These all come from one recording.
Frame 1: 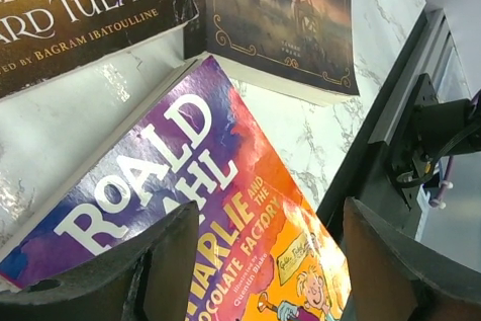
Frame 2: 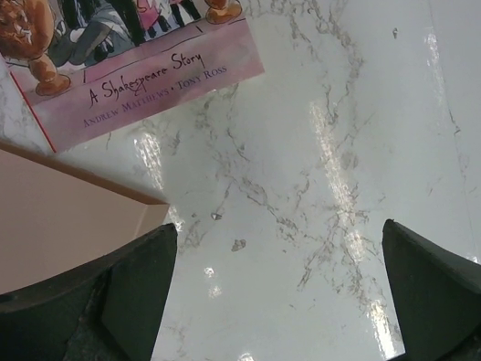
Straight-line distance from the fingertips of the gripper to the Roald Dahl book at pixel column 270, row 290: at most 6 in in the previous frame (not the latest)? yes
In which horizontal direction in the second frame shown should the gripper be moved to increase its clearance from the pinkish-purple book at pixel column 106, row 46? right
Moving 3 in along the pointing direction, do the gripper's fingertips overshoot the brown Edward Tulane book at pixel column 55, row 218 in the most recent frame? yes
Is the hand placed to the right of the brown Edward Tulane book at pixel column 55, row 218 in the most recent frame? yes
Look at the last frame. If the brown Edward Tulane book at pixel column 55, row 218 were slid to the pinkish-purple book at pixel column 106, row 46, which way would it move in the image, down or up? up
